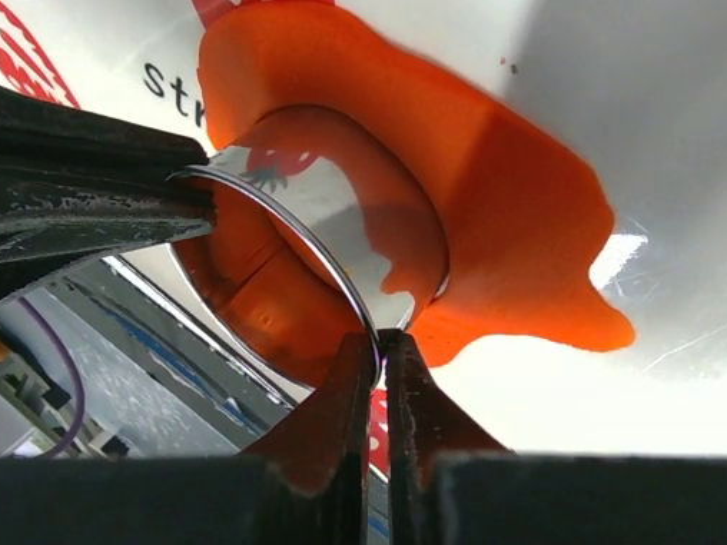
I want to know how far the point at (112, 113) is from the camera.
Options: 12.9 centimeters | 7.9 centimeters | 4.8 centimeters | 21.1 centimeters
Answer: 21.1 centimeters
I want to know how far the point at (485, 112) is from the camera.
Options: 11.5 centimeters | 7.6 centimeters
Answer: 11.5 centimeters
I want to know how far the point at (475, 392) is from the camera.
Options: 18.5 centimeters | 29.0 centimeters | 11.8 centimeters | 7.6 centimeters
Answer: 18.5 centimeters
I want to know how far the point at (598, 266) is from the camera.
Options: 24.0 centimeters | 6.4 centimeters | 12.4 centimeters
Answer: 12.4 centimeters
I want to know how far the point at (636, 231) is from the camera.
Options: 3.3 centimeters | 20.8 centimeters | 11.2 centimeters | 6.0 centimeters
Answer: 11.2 centimeters
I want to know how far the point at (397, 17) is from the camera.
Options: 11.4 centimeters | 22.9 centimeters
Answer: 11.4 centimeters
